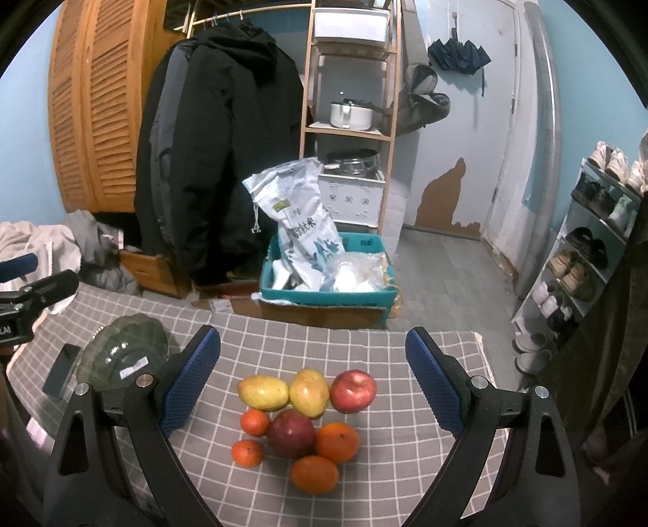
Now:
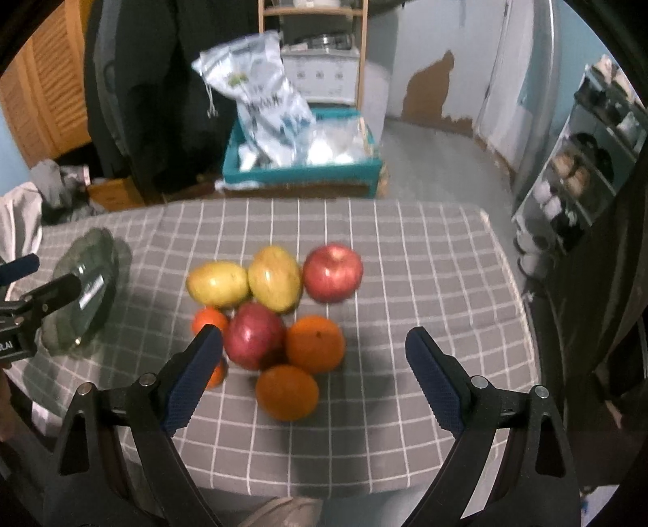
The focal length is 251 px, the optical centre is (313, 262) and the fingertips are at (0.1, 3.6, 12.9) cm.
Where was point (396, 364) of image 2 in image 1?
[396, 457]
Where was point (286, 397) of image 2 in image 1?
[313, 477]
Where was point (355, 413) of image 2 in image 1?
[363, 490]
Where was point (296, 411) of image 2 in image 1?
[320, 487]
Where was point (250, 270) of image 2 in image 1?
[292, 386]
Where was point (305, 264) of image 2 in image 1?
[333, 384]
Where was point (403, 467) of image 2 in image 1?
out of view
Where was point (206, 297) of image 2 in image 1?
[256, 402]
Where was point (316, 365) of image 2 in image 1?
[338, 456]
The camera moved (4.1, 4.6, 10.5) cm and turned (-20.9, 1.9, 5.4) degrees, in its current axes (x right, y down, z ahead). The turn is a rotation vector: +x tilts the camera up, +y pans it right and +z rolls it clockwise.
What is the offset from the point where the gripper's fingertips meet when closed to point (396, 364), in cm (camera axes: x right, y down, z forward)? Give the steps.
Same point in image 1: (396, 457)
Lens distortion: too large to triangulate
Depth ~ 27.2 cm
Right of the camera ~ 10.0 cm
Down from the camera ~ 12.3 cm
Offset = (right, down, depth) - fingertips = (10.0, 12.3, 27.2) - (0.1, 3.6, 12.9) = (9.9, 8.7, 14.3) cm
Between the fingers? no
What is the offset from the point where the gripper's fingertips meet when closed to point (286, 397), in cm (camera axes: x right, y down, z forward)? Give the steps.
Same point in image 1: (313, 477)
Lens distortion: too large to triangulate
Depth ~ 20.4 cm
Right of the camera ~ -2.5 cm
Down from the camera ~ 12.3 cm
Offset = (right, down, depth) - fingertips = (-2.5, 12.3, 20.4) - (0.1, 3.6, 12.9) = (-2.6, 8.7, 7.5) cm
Between the fingers? no
